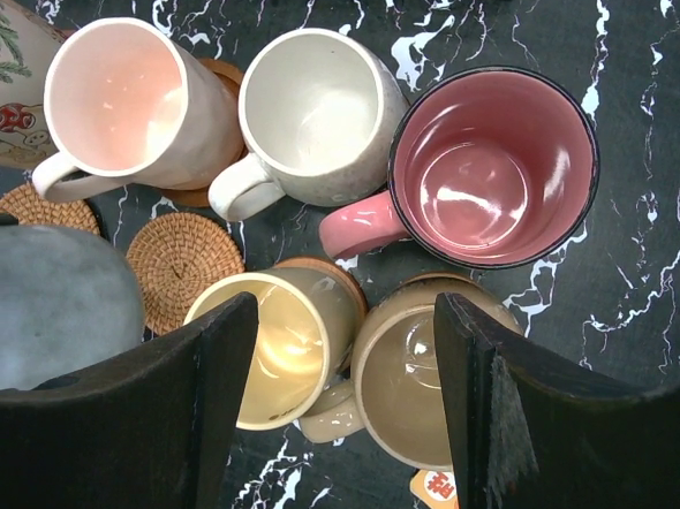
1. Which way must you shift to be aligned with the maroon mug at (492, 179): left or right? Reply in plain English.
Right, judging by the image.
2. Can you confirm the tan mug at (311, 302) lies to the right of the end effector?
No
3. Horizontally speaking, is the cream mug at (136, 112) right of the tool tip?
No
4. tcp to the maroon mug at (492, 179) along the approach axis, how far
Reply in plain English.
14.5 cm.
5. Along the gripper's pointing direction, how far is the fingertip plane from the cream mug at (136, 112)? Reply in plain English.
17.9 cm from the fingertips.
